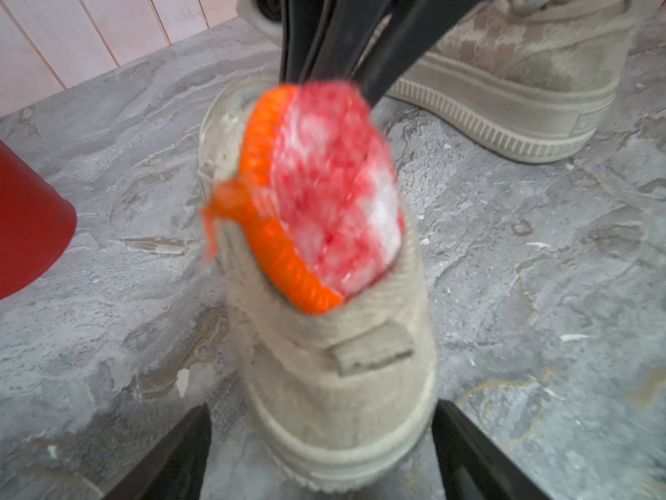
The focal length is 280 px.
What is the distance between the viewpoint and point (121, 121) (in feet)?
0.877

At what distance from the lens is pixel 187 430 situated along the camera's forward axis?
0.252 feet

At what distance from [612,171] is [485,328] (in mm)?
157

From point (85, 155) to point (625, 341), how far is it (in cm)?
39.8

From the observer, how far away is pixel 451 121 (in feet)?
0.772

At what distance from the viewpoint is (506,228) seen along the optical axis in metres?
0.182

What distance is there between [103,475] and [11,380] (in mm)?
79

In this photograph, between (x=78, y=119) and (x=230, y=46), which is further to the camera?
(x=230, y=46)

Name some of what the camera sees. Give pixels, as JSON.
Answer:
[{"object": "red-and-white insole", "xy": [331, 194]}]

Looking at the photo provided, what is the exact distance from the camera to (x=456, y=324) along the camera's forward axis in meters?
0.150

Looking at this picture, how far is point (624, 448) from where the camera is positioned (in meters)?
0.120

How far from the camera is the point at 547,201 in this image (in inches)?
7.58

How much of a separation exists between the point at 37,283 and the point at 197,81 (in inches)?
9.22

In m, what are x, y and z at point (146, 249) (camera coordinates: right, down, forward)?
(-0.126, 0.000, 0.183)

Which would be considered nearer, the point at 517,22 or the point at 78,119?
the point at 517,22

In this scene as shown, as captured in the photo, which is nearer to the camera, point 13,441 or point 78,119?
point 13,441

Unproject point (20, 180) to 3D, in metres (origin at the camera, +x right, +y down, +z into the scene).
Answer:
(-0.192, -0.040, 0.164)

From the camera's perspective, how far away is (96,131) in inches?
10.30
